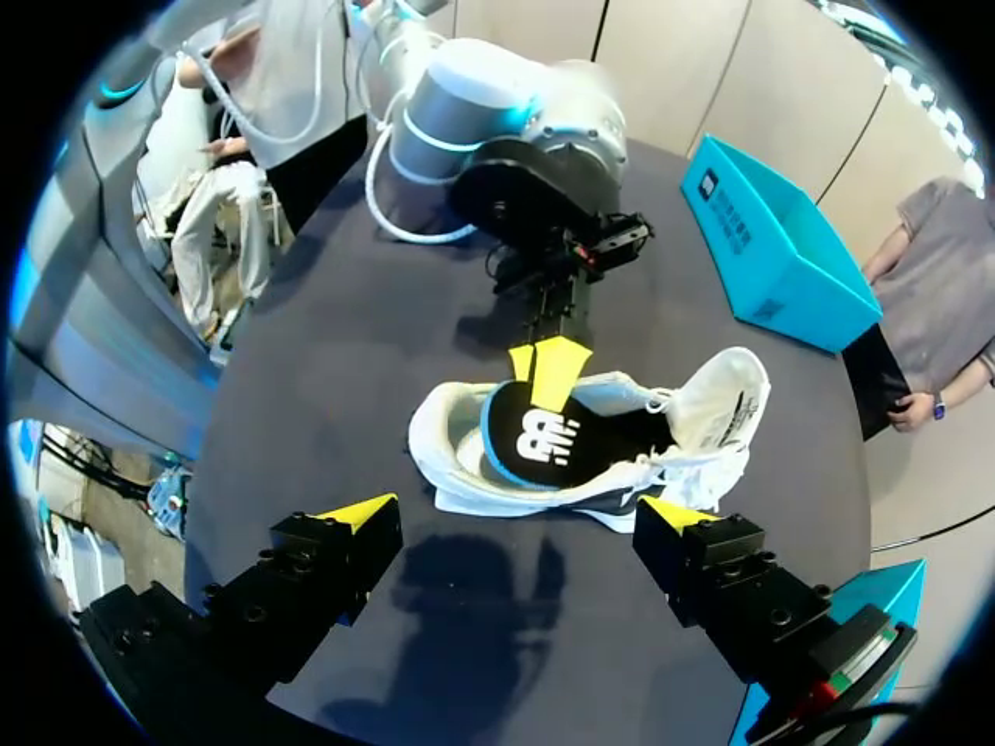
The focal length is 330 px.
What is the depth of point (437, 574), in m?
0.225
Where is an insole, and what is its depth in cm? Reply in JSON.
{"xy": [540, 449], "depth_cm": 17.4}
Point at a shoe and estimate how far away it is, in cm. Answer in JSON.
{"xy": [709, 418], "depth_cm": 16.9}
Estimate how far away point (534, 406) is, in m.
0.175
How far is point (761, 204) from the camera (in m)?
0.306
